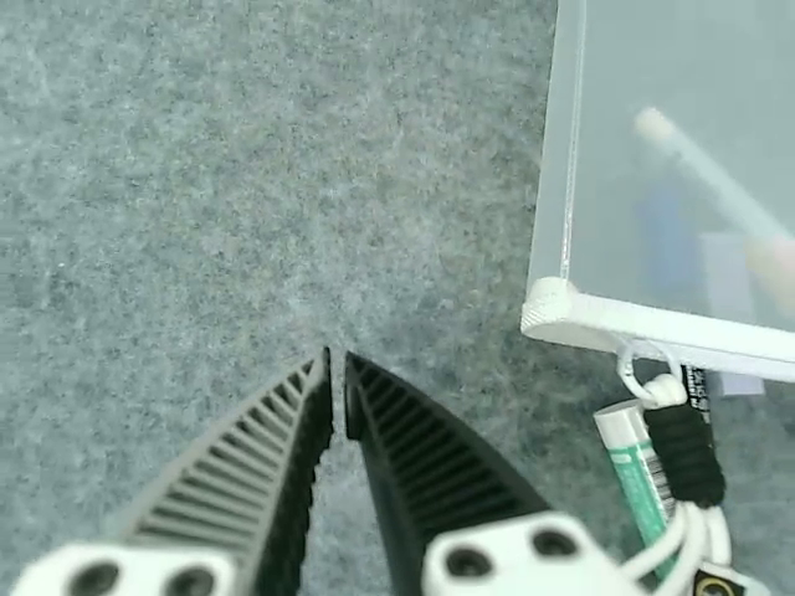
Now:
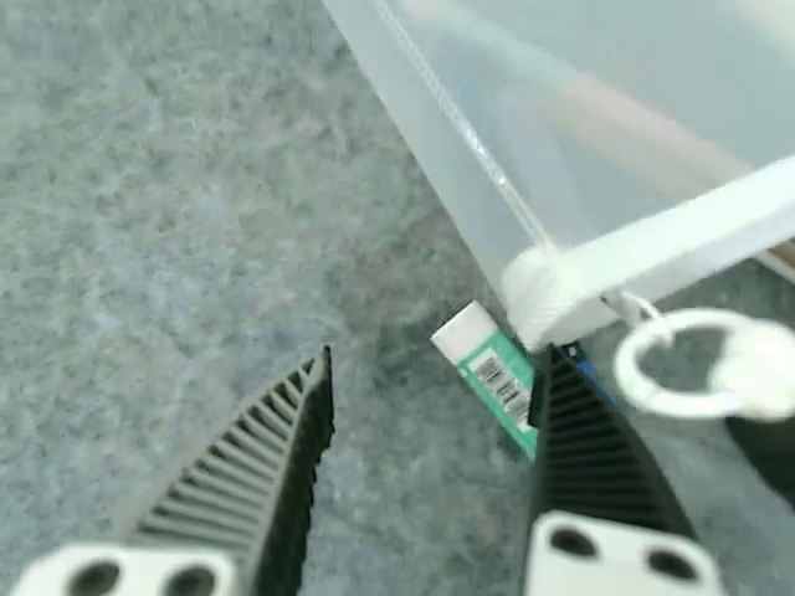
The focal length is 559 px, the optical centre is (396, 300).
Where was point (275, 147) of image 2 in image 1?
[489, 203]
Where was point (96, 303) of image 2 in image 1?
[295, 289]
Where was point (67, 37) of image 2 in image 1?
[338, 49]
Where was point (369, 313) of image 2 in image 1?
[531, 380]
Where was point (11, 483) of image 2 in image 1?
[171, 425]
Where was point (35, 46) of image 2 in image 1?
[308, 46]
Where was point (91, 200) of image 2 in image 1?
[318, 197]
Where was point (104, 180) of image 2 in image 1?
[334, 184]
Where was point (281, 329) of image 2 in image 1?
[448, 367]
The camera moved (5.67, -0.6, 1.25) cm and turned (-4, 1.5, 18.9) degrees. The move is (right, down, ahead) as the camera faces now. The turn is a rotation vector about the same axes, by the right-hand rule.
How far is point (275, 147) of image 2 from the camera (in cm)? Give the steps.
Same point in image 1: (489, 203)
Lens distortion: small
Corrected for the turn = (489, 203) rotated by (4, -1.5, -18.9) degrees = (432, 140)
Parallax in x = 432 − 275 = 157 px
Pixels from centre = 432 − 396 = 36 px
Depth = (focal length × move right − pixels from centre × move ahead) / parallax = (559 × 5.67 − 36 × 1.25) / 157 = (3169.53 − 45) / 157 = 3124.53 / 157 = 19.9 cm
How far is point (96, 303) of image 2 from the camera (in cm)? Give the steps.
Same point in image 1: (295, 289)
Lens distortion: small
Corrected for the turn = (295, 289) rotated by (4, -1.5, -18.9) degrees = (275, 286)
Parallax in x = 275 − 96 = 179 px
Pixels from centre = 275 − 396 = -121 px
Depth = (focal length × move right − pixels from centre × move ahead) / parallax = (559 × 5.67 − (-121) × 1.25) / 179 = (3169.53 − (-151.25)) / 179 = 3320.78 / 179 = 18.6 cm
